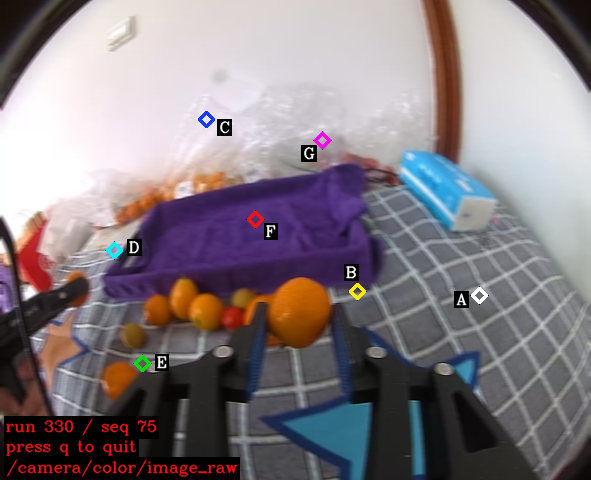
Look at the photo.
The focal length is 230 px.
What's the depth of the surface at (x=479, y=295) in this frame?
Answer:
About 17.1 cm from the camera.
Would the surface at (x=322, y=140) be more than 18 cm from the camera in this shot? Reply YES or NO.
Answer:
YES
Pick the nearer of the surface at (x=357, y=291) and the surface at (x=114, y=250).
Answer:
The surface at (x=357, y=291) is closest.
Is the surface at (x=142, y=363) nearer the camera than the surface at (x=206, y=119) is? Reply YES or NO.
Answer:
YES
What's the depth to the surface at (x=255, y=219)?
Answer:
I'd estimate 33.0 cm.
